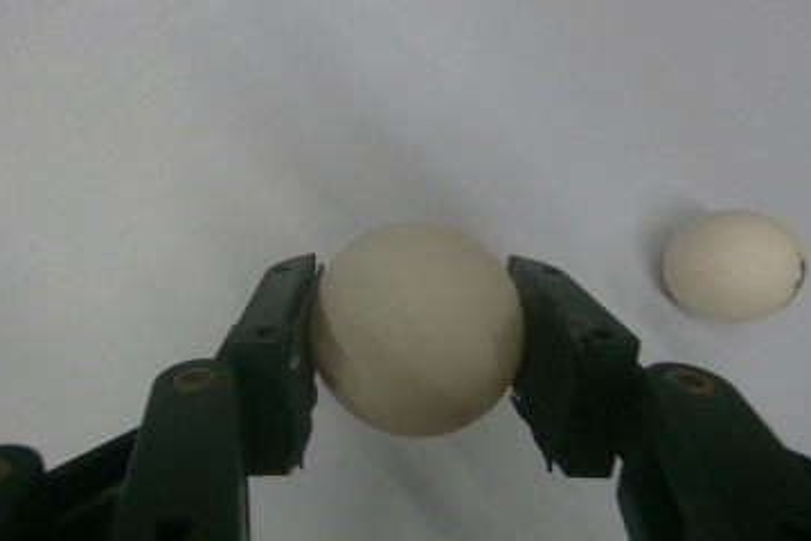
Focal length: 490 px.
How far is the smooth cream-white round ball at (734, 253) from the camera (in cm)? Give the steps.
True size ≈ 3.8 cm
Edge pixels: (734, 210), (734, 321)
Size in pixels = 321 − 210 = 111 px
Depth = focal length × true size / size in pixels = 490 × 3.8 / 111 = 16.8 cm
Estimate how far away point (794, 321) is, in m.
0.194
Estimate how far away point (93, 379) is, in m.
0.162
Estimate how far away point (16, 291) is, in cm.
16.5
